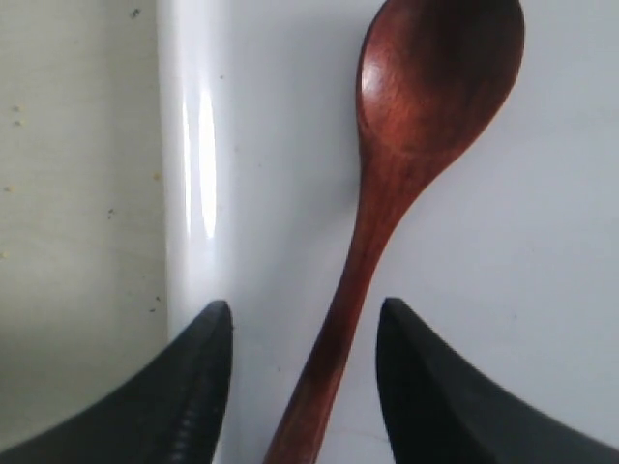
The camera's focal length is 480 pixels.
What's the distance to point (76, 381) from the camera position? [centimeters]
15.8 centimeters

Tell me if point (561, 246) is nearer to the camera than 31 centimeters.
yes

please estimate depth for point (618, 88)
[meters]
0.141 meters

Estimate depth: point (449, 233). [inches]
5.7 inches

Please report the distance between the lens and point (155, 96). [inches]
6.1 inches

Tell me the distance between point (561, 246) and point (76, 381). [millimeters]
158 millimeters

